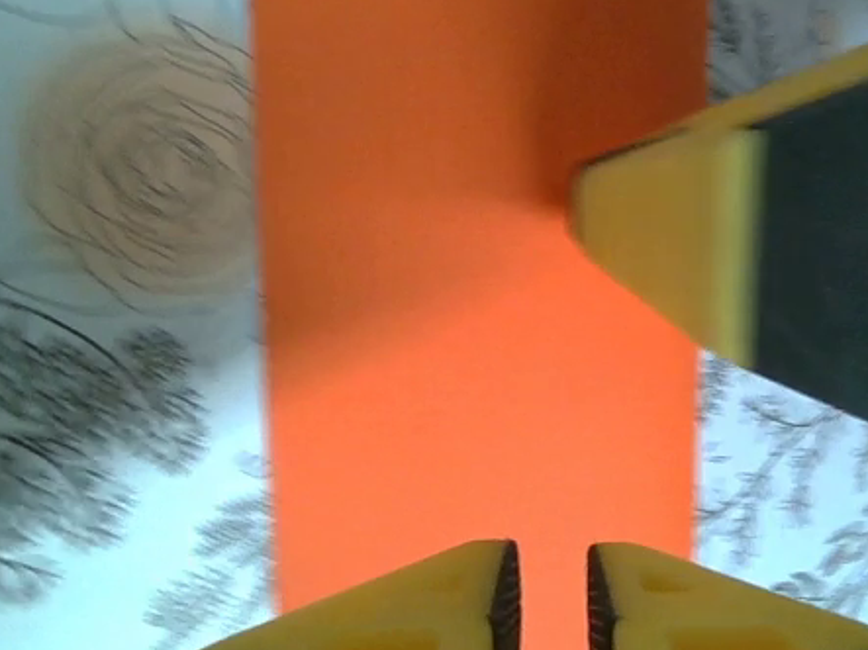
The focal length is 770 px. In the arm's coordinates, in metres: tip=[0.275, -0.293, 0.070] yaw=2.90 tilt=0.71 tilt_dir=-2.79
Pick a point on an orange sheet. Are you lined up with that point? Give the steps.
Orange sheet: at (482, 2)
Going straight down, the gripper lands at: (376, 470)
Offset right in the picture ≈ 0.022 m
Offset up in the picture ≈ 0.085 m
Picture right, in the arm's axes = (cos(yaw), sin(yaw)) = (cos(2.90), sin(2.90)) = (-0.971, 0.239)
Picture up, in the arm's axes = (-sin(yaw), cos(yaw)) = (-0.239, -0.971)
Move = offset right × picture right + offset up × picture up = 0.022 × (-0.971, 0.239) + 0.085 × (-0.239, -0.971) = (-0.042, -0.077) m
Goal = tip + move = (0.275, -0.293) + (-0.042, -0.077) = (0.233, -0.370) m
Distance to move = √((-0.042)² + (-0.077)²) = 0.088 m
Lined up (within 0.02 m)? 0.088 ≥ 0.02, so no
